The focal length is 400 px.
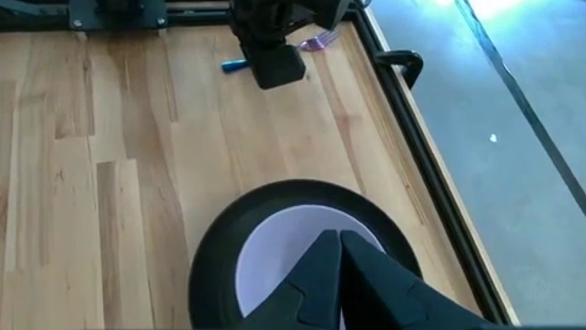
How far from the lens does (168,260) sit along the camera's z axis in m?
0.432

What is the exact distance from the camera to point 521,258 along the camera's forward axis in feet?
5.130

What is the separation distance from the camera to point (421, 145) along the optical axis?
0.567m

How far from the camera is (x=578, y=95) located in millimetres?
2167

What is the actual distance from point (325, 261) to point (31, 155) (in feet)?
1.616

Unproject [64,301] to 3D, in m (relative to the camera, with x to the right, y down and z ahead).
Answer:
(-0.226, 0.135, 0.394)

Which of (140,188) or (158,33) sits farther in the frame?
(158,33)

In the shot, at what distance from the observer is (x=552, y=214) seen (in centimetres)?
170.4

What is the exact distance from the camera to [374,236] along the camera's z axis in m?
0.461

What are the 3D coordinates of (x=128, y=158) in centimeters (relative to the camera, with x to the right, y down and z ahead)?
(-19.9, -0.7, 48.6)

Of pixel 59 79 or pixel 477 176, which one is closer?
pixel 59 79

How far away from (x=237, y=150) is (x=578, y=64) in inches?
101.80

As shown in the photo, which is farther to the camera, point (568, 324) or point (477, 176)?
point (477, 176)

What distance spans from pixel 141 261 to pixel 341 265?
39.3cm

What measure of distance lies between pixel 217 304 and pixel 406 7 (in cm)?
226.9

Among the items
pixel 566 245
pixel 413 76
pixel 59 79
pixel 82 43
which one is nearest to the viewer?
pixel 59 79

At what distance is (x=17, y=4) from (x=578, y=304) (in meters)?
1.924

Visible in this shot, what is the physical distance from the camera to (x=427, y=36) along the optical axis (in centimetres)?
218.6

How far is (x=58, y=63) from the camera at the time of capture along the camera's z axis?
53.8 centimetres

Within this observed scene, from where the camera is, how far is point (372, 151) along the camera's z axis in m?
0.559

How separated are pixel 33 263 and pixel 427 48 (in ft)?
6.953

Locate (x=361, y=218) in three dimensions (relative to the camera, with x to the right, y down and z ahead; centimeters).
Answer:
(8.1, 6.4, 46.8)

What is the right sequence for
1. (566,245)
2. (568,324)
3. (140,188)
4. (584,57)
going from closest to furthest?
(140,188), (568,324), (566,245), (584,57)
